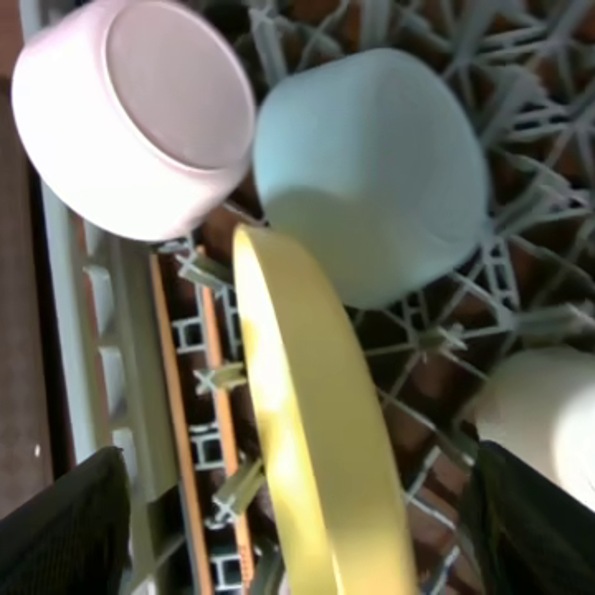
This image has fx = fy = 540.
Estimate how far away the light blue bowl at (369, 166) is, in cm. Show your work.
Physical size ≈ 10.4 cm
Opposite edges: (316, 68), (425, 285)
Apparent size = √((425 - 316)² + (285 - 68)²) = 243 px
Depth = focal length × physical size / apparent size = 540 × 10.4 / 243 = 23.1 cm
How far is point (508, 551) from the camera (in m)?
0.081
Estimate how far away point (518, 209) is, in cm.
29.5
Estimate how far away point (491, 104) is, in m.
0.305
